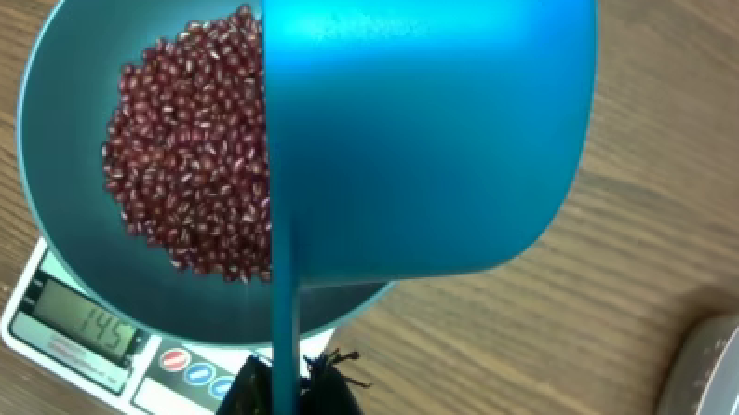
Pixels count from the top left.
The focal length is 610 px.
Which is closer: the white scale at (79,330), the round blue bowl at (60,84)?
The round blue bowl.
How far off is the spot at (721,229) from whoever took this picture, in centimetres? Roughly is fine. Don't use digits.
Thirty-four centimetres.
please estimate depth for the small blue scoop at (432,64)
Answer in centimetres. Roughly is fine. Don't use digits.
Seven centimetres.
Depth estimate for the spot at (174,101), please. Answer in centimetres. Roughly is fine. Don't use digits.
Twenty-six centimetres.
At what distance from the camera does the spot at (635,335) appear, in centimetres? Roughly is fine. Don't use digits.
Thirty-four centimetres.
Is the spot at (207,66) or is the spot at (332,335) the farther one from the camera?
The spot at (332,335).
